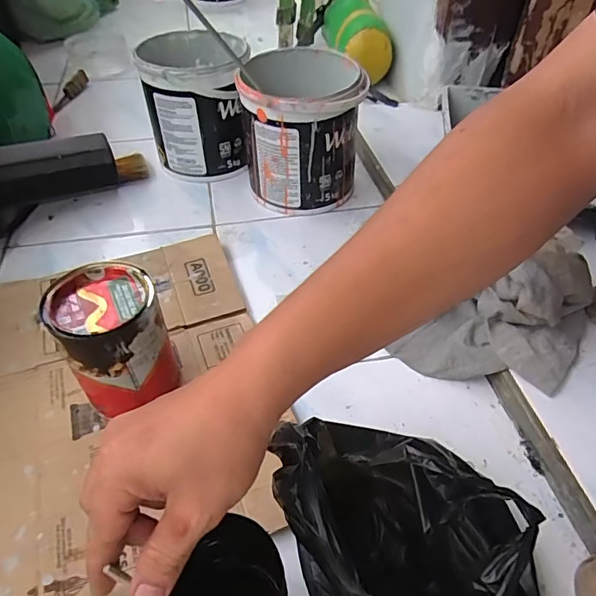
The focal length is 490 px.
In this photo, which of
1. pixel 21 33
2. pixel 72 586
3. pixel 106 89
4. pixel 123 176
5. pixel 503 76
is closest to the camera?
pixel 72 586

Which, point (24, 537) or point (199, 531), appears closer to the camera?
point (199, 531)

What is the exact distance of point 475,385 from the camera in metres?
0.54

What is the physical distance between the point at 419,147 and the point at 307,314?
2.388 ft

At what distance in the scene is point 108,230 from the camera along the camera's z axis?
75.8cm

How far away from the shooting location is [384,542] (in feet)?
1.36

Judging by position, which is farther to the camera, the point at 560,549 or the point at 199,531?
the point at 560,549

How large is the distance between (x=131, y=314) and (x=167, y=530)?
0.836 feet

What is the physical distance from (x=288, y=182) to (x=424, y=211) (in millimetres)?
508

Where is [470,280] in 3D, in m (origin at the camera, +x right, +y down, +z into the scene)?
(0.094, -0.009, 0.262)

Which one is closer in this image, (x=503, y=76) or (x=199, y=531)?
(x=199, y=531)

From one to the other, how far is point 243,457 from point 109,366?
26.1 cm

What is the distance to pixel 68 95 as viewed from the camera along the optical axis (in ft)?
3.56

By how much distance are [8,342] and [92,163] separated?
320 millimetres

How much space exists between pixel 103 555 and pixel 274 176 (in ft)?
1.94

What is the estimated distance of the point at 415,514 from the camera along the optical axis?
0.42m

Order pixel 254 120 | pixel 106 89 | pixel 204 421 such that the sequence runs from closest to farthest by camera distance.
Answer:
pixel 204 421 < pixel 254 120 < pixel 106 89

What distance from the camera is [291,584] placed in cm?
40.0

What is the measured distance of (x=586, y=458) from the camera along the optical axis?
447 millimetres

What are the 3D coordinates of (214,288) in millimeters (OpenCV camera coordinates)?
(-109, -11, 646)

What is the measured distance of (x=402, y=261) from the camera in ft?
0.81

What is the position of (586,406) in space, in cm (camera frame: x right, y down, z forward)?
(30.0, 11.3, 49.2)

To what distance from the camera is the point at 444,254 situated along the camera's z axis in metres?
0.25
